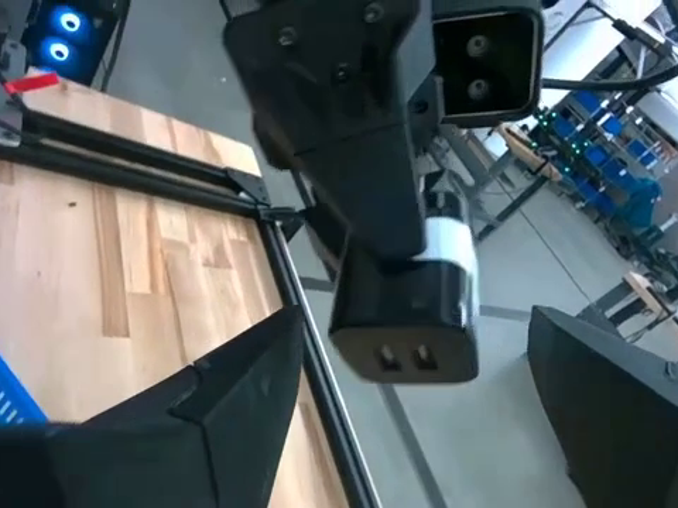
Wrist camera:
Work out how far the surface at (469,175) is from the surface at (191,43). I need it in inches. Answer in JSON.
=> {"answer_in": 84.9}
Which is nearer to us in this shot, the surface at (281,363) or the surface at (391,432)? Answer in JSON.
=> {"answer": "surface at (281,363)"}
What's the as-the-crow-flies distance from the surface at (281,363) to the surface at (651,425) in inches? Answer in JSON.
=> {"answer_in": 2.4}
